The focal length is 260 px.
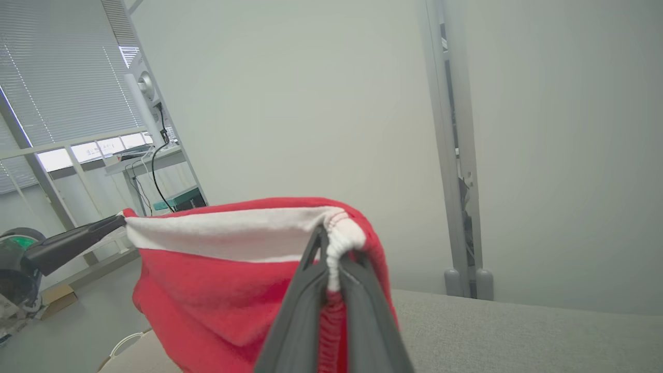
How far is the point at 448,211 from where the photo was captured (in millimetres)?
613

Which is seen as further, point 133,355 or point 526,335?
point 133,355

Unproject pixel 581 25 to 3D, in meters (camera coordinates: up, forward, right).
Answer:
(0.263, 0.392, 0.407)

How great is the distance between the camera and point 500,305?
0.38m

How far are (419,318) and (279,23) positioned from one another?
0.73 metres

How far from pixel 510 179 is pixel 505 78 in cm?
20.2

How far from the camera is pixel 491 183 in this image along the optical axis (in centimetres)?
55.1

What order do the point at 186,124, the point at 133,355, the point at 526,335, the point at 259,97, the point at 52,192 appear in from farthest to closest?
the point at 52,192, the point at 186,124, the point at 259,97, the point at 133,355, the point at 526,335

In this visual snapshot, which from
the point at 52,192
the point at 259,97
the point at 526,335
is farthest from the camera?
the point at 52,192

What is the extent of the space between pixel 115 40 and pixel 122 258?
1998 mm

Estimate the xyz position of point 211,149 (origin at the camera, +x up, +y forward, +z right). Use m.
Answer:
(0.143, 0.987, -0.461)

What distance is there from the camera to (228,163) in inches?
37.99

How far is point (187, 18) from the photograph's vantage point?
2.680 feet

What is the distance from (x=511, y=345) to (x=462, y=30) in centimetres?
52.4

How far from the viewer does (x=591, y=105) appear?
42.1 centimetres

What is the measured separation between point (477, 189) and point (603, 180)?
210 mm

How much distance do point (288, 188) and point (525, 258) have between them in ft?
2.17

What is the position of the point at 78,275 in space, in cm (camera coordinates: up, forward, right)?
(-64.2, 178.5, -182.6)

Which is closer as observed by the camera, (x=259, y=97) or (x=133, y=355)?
(x=133, y=355)

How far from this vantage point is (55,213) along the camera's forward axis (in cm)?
194.0

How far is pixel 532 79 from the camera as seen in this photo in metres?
0.45

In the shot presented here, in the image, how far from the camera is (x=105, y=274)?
1.87 meters

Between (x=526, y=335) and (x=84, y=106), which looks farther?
(x=84, y=106)
